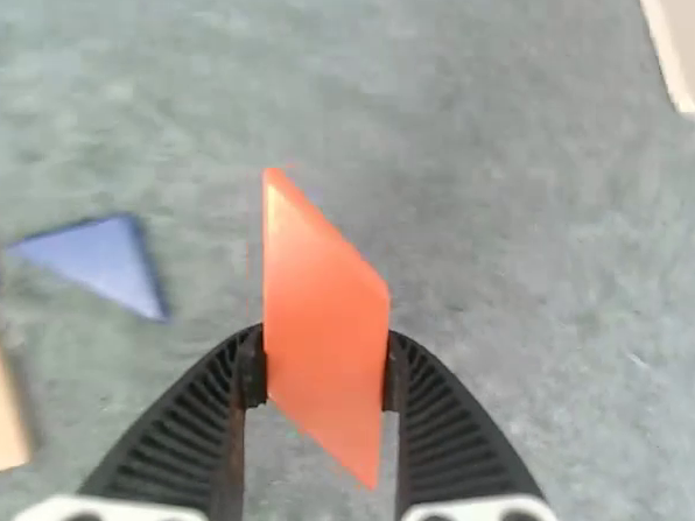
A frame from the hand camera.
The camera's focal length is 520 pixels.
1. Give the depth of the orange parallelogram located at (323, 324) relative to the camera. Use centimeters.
around 12.3 cm
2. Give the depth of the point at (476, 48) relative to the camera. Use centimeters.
around 24.4 cm
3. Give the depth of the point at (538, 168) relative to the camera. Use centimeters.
around 25.3 cm
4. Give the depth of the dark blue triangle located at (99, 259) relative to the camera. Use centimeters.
around 21.1 cm
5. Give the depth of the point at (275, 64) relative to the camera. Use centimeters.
around 22.8 cm
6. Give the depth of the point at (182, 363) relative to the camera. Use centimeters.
around 22.8 cm
